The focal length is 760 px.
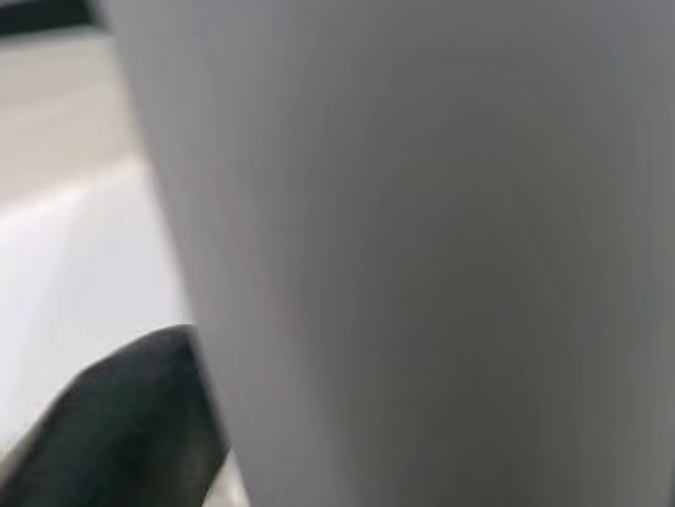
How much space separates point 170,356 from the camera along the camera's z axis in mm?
70

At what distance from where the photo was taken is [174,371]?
6.8cm

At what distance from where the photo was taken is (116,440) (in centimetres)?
6.7

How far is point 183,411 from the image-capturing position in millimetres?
68

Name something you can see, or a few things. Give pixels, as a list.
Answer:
- leg [429,207]

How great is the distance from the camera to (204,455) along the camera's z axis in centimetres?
7.1

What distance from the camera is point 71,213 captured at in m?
0.27
